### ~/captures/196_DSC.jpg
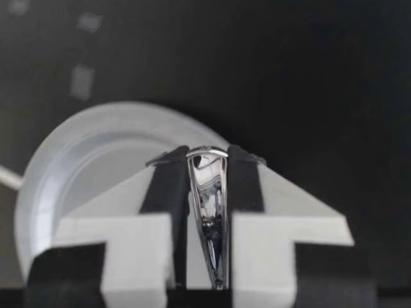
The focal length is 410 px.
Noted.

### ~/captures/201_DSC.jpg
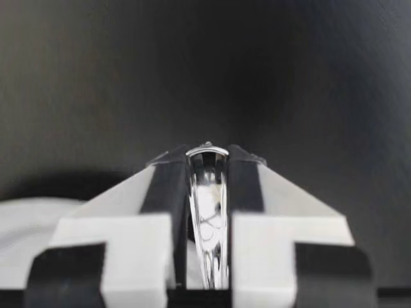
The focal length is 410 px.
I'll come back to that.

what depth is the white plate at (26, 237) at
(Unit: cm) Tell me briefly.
Roughly 24.6 cm from the viewpoint.
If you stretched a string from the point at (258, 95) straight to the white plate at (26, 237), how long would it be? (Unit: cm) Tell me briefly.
16.6 cm or so.
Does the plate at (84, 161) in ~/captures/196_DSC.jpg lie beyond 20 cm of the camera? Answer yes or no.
Yes.
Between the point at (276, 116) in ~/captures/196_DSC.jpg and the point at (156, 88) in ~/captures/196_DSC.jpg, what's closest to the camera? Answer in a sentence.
The nearer one is the point at (276, 116) in ~/captures/196_DSC.jpg.
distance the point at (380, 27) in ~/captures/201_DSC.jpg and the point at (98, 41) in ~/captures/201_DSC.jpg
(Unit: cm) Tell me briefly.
11.9 cm
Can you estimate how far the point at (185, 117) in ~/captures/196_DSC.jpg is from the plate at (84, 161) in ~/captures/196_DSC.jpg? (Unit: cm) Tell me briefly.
11.1 cm or so.
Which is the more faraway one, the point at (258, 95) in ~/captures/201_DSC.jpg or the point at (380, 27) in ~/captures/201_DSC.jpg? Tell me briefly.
Farther: the point at (258, 95) in ~/captures/201_DSC.jpg
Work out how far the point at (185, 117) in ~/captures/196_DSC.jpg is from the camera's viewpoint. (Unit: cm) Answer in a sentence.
That's 27.1 cm.
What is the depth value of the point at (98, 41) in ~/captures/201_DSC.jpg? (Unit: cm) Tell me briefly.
18.7 cm, roughly.
